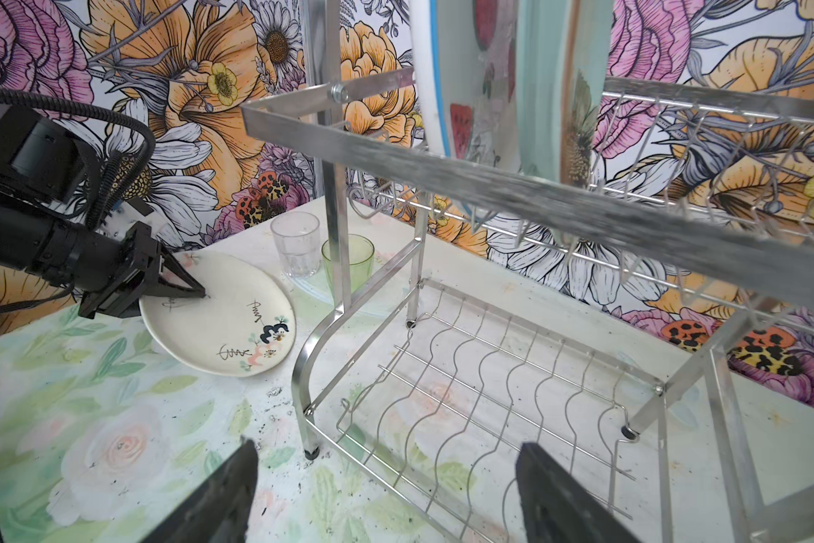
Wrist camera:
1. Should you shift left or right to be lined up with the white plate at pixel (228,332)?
To grasp the white plate at pixel (228,332), the jaws have to slide left.
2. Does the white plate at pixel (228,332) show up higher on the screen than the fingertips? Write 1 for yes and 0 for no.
1.
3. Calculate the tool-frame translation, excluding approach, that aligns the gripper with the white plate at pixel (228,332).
The sideways and vertical offset from the gripper's axis to the white plate at pixel (228,332) is 21.1cm left and 15.2cm down.
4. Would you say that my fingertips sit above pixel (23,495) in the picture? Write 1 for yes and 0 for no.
1.
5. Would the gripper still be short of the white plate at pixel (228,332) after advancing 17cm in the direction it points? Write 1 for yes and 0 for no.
1
